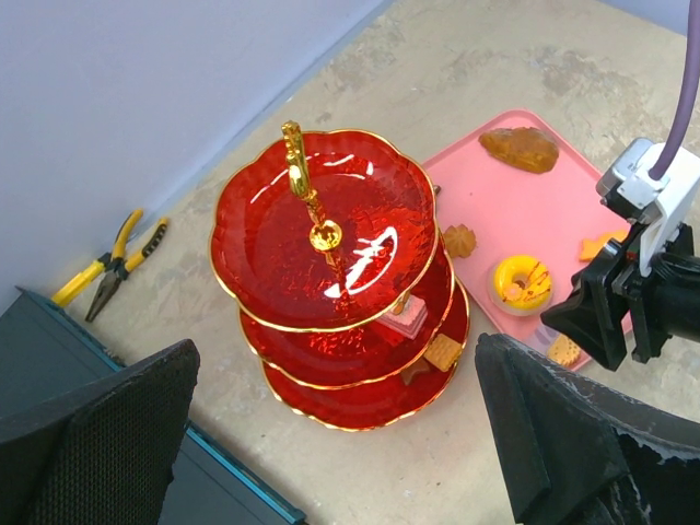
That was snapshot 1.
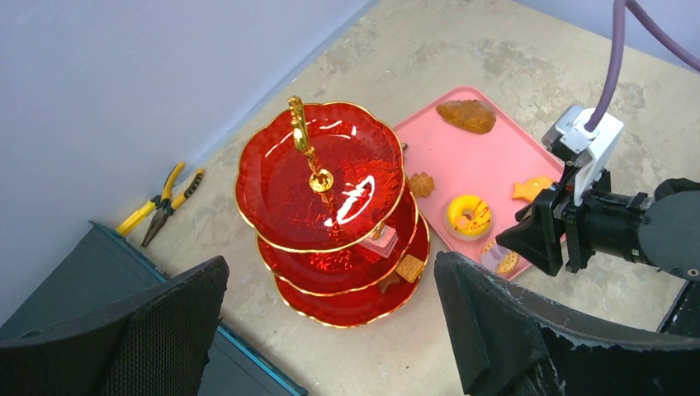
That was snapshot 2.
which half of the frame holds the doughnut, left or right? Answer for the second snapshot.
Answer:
right
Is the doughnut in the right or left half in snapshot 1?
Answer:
right
